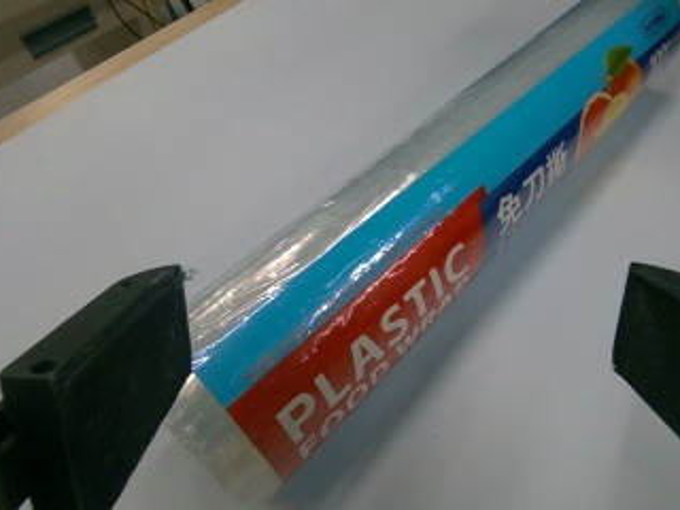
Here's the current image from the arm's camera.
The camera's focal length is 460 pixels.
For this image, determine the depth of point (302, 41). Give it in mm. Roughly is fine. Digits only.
383
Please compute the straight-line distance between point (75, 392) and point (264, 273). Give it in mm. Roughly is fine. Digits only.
81
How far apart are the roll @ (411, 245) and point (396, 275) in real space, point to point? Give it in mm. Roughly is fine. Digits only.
12
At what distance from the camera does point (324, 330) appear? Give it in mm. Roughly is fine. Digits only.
133
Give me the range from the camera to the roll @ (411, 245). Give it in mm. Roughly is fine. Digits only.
149
